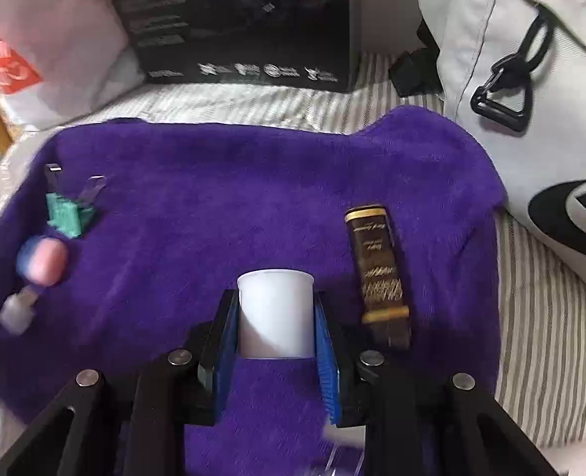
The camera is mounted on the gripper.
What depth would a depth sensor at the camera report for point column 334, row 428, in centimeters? About 10.3 centimeters
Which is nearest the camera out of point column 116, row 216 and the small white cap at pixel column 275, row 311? The small white cap at pixel column 275, row 311
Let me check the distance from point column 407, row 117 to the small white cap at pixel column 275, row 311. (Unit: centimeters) About 13.4 centimeters
